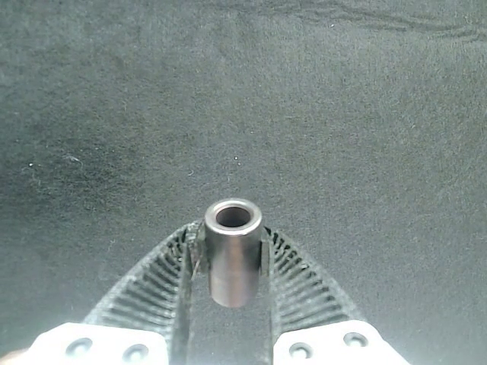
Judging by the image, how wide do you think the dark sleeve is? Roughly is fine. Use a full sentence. Measured across, the dark sleeve comes to 19 mm.
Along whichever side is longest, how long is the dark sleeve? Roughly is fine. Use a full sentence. Along its longest axis, the dark sleeve measures 42 mm.
